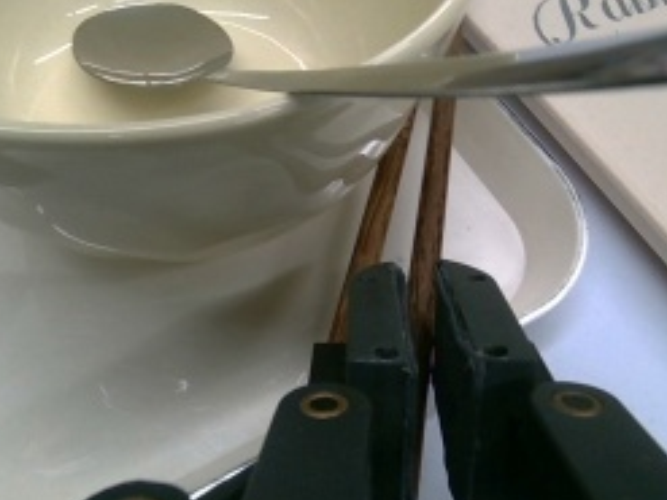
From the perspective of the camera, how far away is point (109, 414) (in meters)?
0.12

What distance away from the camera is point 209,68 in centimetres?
14.1

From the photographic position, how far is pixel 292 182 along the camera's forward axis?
0.10 meters

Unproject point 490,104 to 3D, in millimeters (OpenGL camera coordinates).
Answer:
(41, 37, -151)

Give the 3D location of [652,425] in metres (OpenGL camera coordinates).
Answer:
(0.071, -0.039, -0.125)

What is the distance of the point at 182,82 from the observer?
0.14 meters

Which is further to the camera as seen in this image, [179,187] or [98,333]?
[98,333]

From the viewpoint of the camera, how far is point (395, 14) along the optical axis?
0.13 meters

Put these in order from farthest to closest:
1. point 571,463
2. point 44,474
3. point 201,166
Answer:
point 44,474 → point 201,166 → point 571,463

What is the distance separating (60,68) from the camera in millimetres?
147

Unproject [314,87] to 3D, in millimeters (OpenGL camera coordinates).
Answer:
(-2, 20, -74)

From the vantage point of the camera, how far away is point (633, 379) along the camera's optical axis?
130mm

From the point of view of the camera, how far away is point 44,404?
118 millimetres

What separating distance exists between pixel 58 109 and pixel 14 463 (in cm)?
8.2

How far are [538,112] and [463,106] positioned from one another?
24 mm

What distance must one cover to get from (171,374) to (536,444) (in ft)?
0.26

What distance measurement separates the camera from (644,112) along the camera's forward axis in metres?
0.17

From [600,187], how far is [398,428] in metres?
0.11

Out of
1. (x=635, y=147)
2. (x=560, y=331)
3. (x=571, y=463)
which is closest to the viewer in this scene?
(x=571, y=463)

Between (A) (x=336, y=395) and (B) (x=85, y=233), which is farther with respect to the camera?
(B) (x=85, y=233)

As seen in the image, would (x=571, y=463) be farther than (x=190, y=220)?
No

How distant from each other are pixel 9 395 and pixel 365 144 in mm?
87

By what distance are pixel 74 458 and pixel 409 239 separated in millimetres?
86
